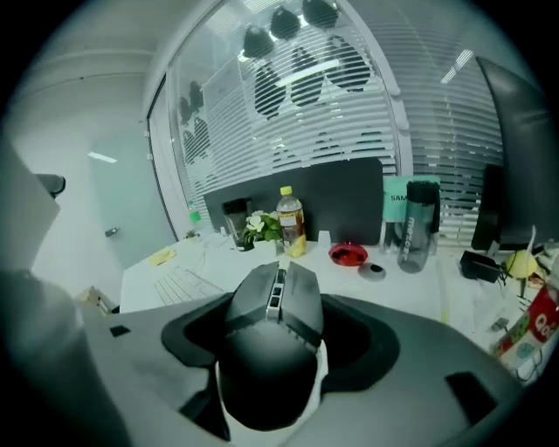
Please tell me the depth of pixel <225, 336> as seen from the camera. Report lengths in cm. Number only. 7.1
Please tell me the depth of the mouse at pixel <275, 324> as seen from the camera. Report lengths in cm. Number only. 7.2
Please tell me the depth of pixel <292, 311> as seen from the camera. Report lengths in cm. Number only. 7.6
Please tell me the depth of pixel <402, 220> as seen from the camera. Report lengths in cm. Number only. 25.5
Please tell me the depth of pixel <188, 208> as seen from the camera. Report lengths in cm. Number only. 88.2
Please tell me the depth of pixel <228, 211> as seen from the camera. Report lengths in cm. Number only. 42.1
